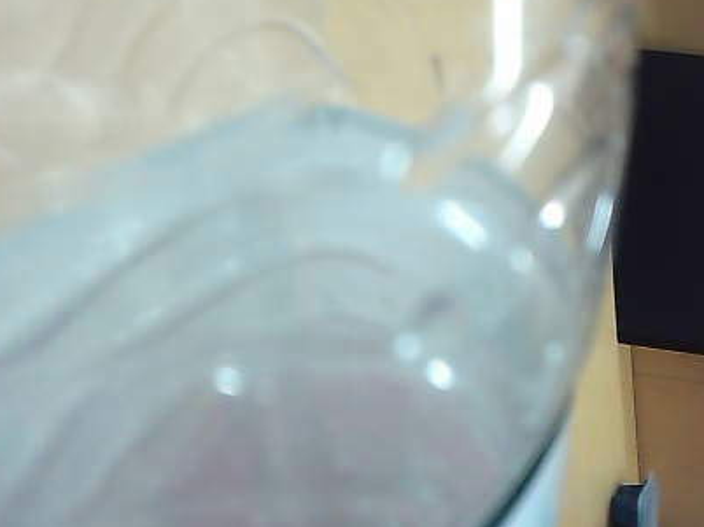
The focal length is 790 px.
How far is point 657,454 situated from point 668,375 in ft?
0.60

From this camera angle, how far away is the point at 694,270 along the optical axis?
1.02 metres

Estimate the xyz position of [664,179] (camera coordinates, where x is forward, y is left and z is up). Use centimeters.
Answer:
(105.8, -42.1, 11.3)

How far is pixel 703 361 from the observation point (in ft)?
4.58

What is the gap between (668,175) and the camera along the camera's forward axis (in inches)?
41.66

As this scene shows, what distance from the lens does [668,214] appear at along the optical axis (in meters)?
1.04

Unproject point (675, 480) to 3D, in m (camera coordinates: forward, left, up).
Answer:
(1.532, -0.622, -0.418)

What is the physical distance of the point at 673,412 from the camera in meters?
1.47

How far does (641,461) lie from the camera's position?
61.07 inches

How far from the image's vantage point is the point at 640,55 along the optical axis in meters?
1.13

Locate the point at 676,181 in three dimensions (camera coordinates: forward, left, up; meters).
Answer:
(1.054, -0.436, 0.110)

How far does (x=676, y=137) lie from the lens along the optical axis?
107.0 cm

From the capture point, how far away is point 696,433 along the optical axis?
1465 millimetres
